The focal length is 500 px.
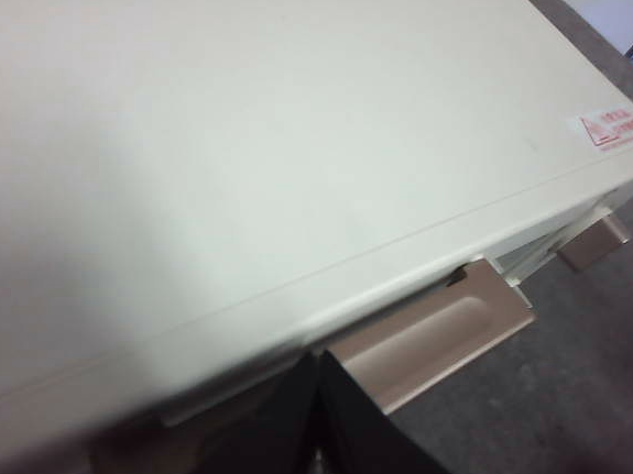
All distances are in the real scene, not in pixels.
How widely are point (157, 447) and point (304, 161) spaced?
0.092 metres

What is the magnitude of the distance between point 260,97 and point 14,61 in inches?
2.89

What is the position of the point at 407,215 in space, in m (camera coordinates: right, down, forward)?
(0.030, -0.007, 0.162)

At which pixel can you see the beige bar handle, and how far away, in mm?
[443,332], 154 mm

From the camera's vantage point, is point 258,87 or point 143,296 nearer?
point 143,296

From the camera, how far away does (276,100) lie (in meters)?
0.172

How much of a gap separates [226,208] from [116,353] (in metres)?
0.049

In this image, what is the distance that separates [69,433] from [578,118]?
23.2 centimetres

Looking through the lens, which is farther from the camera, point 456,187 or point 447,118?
point 447,118

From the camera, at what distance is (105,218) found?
0.423ft

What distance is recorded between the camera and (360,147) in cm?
17.2

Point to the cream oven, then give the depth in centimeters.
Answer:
[235,145], 15.5 centimeters

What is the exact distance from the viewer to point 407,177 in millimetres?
171

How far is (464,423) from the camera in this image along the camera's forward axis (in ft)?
1.180

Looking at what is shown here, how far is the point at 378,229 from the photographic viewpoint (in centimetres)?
15.4

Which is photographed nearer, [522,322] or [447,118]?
[522,322]

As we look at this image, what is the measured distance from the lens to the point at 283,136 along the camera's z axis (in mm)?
163

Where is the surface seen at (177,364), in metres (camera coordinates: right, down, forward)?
(-0.032, 0.029, 0.114)

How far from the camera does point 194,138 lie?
0.152 meters
